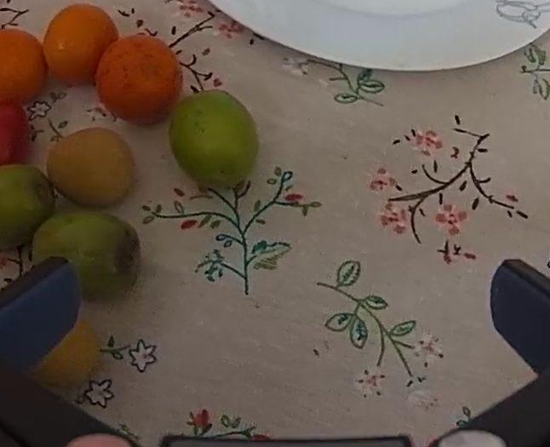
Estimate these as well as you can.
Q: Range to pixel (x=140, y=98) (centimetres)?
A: 21.6 cm
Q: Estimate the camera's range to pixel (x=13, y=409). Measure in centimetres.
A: 6.7 cm
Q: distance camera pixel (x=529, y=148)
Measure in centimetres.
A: 23.0 cm
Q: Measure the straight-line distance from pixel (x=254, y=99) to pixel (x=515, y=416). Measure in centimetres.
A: 18.8 cm
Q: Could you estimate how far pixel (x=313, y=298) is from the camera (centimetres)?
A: 20.5 cm
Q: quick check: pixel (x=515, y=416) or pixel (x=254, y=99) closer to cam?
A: pixel (x=515, y=416)
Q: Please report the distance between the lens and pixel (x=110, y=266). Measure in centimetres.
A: 18.8 cm
